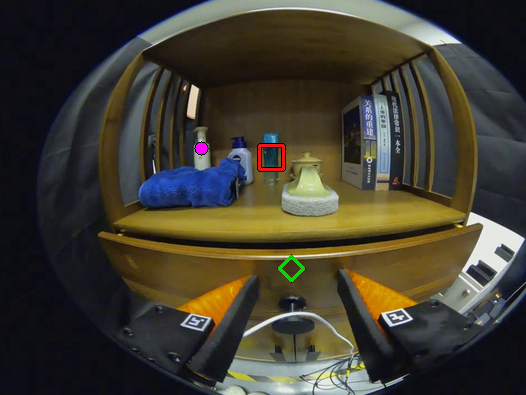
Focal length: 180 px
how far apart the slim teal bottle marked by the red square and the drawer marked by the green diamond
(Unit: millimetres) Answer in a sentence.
The actual distance between the slim teal bottle marked by the red square and the drawer marked by the green diamond is close to 366 mm.
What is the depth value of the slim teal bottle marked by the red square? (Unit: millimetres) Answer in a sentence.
The scene depth at the slim teal bottle marked by the red square is 449 mm.
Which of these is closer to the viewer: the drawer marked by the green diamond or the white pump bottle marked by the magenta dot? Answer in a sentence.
The nearer to the camera, of the drawer marked by the green diamond and the white pump bottle marked by the magenta dot, is the drawer.
